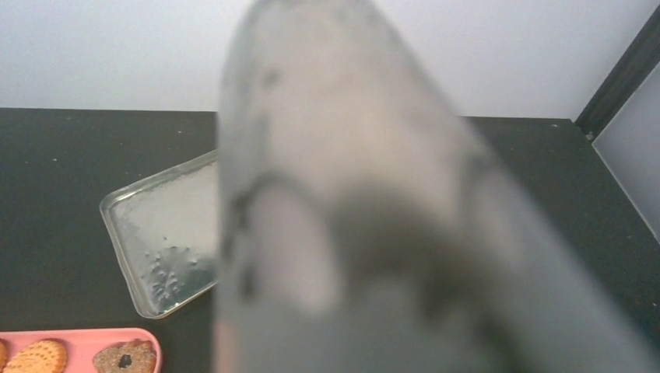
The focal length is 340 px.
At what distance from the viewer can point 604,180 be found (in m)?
0.447

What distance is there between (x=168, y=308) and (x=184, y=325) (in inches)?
0.98

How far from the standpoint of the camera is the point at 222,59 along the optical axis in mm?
506

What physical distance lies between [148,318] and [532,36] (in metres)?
0.586

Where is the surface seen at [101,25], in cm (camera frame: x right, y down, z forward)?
(-31.8, -23.0, 47.2)

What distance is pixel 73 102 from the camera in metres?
0.578

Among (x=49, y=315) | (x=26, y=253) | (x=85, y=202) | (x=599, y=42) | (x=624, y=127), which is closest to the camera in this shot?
(x=49, y=315)

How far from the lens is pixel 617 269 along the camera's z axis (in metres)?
0.364

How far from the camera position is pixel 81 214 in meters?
0.417

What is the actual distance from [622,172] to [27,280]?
78.7 centimetres

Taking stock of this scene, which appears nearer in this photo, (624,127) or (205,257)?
(205,257)

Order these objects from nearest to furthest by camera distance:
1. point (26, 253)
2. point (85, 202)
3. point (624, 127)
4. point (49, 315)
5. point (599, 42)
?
point (49, 315) < point (26, 253) < point (85, 202) < point (599, 42) < point (624, 127)

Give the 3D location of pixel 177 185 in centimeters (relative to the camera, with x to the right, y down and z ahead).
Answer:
(-19.5, -0.3, 44.0)

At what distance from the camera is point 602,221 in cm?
40.5

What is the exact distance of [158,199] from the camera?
0.424 m

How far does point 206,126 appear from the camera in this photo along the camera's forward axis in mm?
526

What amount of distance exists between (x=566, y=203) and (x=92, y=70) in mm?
714

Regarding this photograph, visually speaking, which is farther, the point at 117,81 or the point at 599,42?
the point at 117,81

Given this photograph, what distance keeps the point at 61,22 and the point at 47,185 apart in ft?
0.761

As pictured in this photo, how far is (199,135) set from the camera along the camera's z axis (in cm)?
51.2

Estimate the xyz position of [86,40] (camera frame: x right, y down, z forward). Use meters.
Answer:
(-0.354, -0.217, 0.491)

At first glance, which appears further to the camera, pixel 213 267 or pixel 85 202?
pixel 85 202

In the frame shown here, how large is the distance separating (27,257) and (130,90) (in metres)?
0.299
